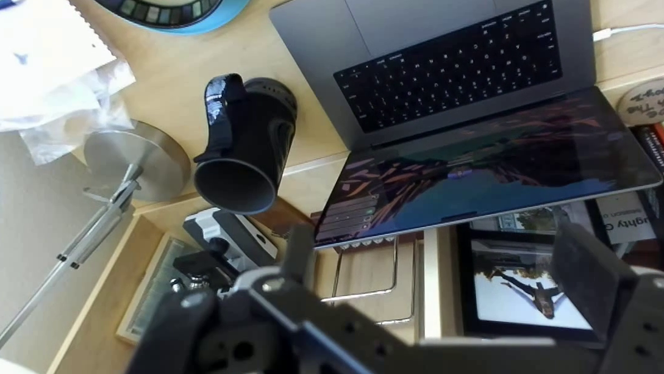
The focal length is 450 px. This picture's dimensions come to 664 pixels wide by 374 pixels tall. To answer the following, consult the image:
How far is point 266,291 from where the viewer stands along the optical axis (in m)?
0.112

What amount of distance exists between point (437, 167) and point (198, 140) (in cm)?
39.7

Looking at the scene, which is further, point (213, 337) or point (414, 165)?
point (414, 165)

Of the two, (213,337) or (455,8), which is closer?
(213,337)

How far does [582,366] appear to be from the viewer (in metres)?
0.087

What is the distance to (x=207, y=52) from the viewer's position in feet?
2.040

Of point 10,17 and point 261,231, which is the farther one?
point 261,231

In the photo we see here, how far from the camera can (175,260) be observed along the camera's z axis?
0.826m

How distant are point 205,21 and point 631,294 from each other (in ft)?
1.825

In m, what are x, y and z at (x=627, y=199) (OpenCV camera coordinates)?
(0.452, 0.020, 0.669)

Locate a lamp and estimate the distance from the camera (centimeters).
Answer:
(138, 158), 73.2 centimeters

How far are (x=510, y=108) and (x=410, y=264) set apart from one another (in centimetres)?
31.0

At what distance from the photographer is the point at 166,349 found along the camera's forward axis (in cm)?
9.2

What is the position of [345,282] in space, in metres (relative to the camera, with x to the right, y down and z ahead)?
(0.025, 0.172, 0.808)

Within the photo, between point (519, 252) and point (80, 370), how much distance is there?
0.701 meters

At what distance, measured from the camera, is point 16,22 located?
0.603 m

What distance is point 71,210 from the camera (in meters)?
1.113

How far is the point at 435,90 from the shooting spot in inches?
23.88
